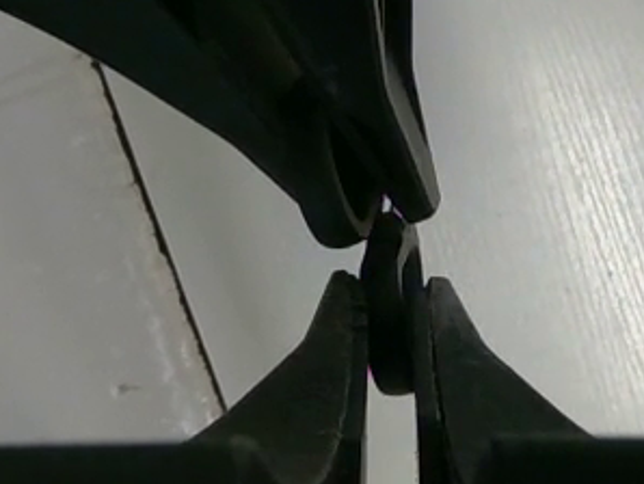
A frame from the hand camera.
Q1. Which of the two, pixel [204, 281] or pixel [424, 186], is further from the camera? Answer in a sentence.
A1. I'd go with pixel [204, 281].

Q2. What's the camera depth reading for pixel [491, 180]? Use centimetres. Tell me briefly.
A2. Estimated at 38.6 cm.

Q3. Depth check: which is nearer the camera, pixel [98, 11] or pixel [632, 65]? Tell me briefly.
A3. Pixel [98, 11], it seems.

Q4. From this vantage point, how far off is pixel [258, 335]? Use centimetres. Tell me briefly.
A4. Close to 42.6 cm.

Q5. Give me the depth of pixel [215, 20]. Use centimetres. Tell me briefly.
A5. Roughly 12.1 cm.

